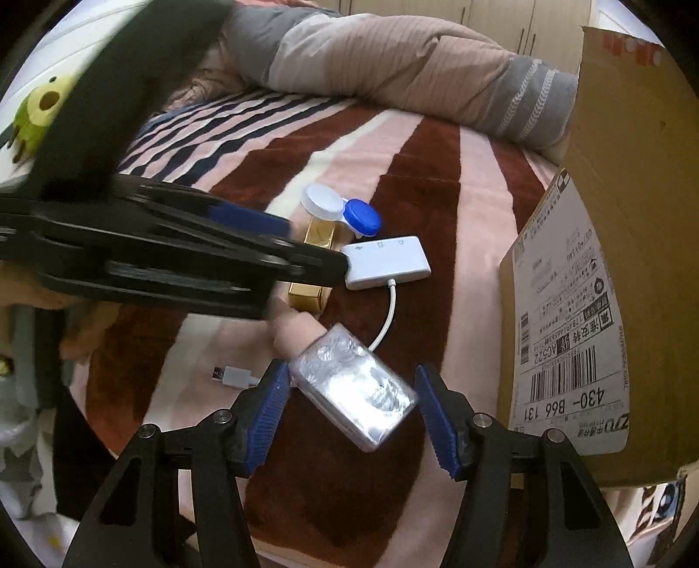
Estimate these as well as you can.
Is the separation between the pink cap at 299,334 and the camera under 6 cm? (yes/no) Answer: no
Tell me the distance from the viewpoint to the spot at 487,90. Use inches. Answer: The distance from the camera to the spot at 487,90 is 12.6 in.
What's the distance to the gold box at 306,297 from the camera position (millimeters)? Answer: The camera is separated from the gold box at 306,297 by 145 mm.
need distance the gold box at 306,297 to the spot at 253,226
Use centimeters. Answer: Straight-line distance, the gold box at 306,297 to the spot at 253,226: 5.6 cm.
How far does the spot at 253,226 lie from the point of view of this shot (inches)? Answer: Seen from the camera, the spot at 253,226 lies at a depth of 6.0 in.
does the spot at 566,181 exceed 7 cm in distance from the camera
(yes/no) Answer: yes
